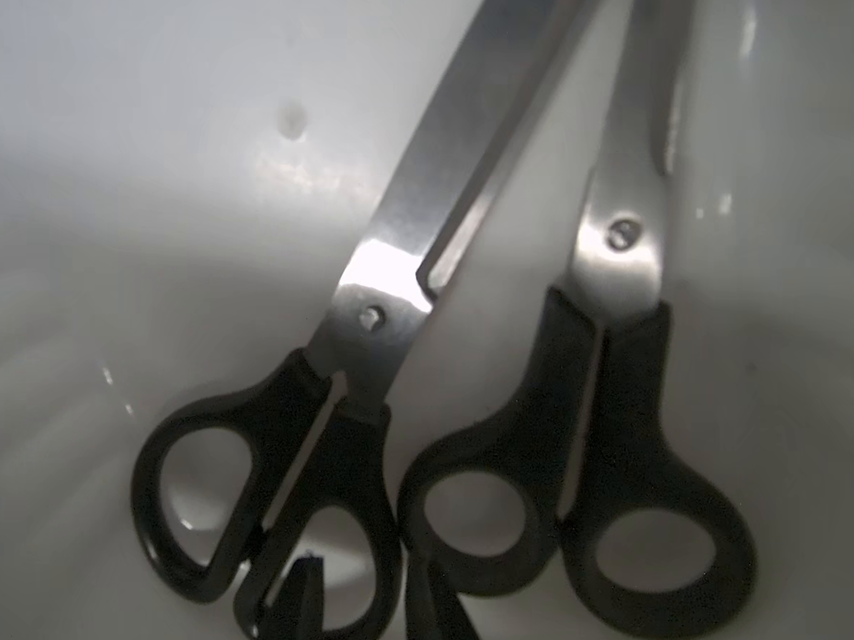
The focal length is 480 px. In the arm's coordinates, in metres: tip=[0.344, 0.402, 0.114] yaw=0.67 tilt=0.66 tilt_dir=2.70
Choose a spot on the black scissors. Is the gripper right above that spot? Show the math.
Black scissors: at (439, 192)
Going straight down, the gripper lands at: (390, 551)
Gap right in the picture ~ 0.017 m
Gap up in the picture ~ 0.070 m
Picture right, in the arm's axes = (cos(yaw), sin(yaw)) = (cos(0.67), sin(0.67)) = (0.784, 0.621)
Picture up, in the arm's axes = (-sin(yaw), cos(yaw)) = (-0.621, 0.784)
Move = gap right * picture right + gap up * picture up = 0.017 * (0.784, 0.621) + 0.070 * (-0.621, 0.784) = (-0.030, 0.065) m
Goal = tip + move = (0.344, 0.402) + (-0.030, 0.065) = (0.314, 0.467) m
Length of the move = sqrt((-0.030)**2 + 0.065**2) = 0.072 m
Lined up (within 0.02 m)? 0.072 >= 0.02, so no
